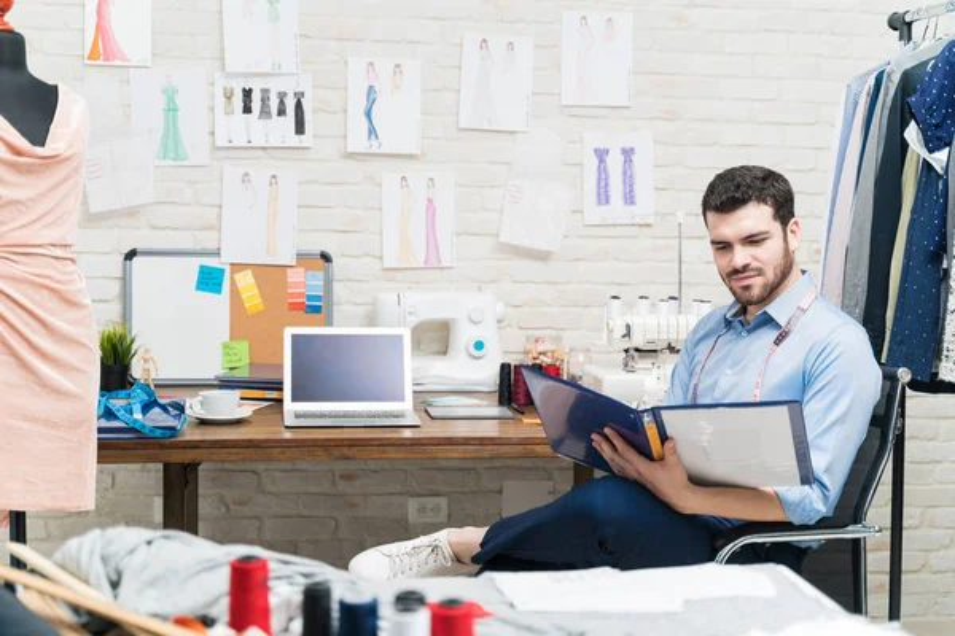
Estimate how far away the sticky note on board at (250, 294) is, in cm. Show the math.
Opposite edges: (241, 270), (257, 313)
Real size ≈ 13.9 cm
Size in the image = √((257 − 241)² + (313 − 270)²) = 46 px
Focal length ≈ 1110 px
Depth = focal length × real size / size in the image = 1110 × 13.9 / 46 = 335.4 cm
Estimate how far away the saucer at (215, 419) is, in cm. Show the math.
Opposite edges: (186, 410), (251, 415)
Real size ≈ 15.9 cm
Size in the image = √((251 − 186)² + (415 − 410)²) = 65 px
Depth = focal length × real size / size in the image = 1110 × 15.9 / 65 = 271.5 cm
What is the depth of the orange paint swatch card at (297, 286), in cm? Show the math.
Opposite edges: (295, 266), (295, 311)
Real size ≈ 14.1 cm
Size in the image = 311 − 266 = 45 px
Depth = focal length × real size / size in the image = 1110 × 14.1 / 45 = 347.8 cm
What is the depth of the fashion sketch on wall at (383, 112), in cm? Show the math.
Opposite edges: (382, 58), (382, 154)
Real size ≈ 29.7 cm
Size in the image = 154 − 58 = 96 px
Depth = focal length × real size / size in the image = 1110 × 29.7 / 96 = 343.4 cm
